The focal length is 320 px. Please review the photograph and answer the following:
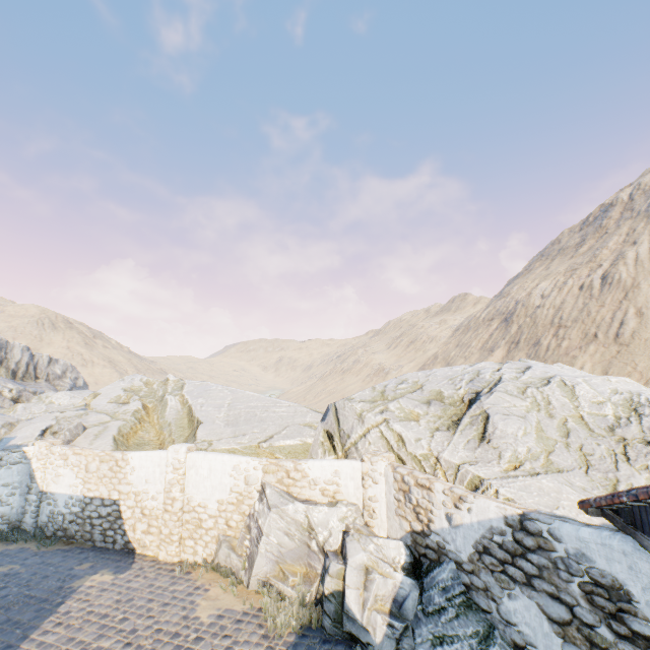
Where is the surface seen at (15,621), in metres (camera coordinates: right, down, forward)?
(-6.88, 6.58, 7.23)

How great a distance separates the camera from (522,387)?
441 inches

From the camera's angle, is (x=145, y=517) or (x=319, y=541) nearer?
(x=319, y=541)

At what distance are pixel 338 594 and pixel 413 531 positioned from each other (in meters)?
2.02

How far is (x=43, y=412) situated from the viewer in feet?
67.6

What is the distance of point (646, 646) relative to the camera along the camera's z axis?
368 centimetres

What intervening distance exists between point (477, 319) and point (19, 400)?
66993mm

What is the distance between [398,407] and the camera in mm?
10844

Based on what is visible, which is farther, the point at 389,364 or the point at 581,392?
the point at 389,364

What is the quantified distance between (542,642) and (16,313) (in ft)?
316

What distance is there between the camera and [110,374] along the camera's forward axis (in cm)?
6506

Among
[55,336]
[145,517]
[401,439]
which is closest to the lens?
[401,439]

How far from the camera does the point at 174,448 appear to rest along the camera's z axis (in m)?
10.4

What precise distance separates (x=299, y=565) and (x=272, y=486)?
193 centimetres

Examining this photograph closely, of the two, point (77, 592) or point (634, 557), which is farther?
point (77, 592)

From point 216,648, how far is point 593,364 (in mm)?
37303

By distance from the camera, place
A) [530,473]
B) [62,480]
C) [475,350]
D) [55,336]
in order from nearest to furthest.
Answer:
[530,473] < [62,480] < [475,350] < [55,336]

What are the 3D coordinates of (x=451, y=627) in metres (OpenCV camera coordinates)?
(2.19, 5.24, 5.63)

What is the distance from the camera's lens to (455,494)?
6.20 metres

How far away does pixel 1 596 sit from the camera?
8.12 m

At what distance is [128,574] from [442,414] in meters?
10.3

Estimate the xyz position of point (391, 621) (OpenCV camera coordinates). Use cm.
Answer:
(123, 548, 602)

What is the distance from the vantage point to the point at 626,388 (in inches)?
450
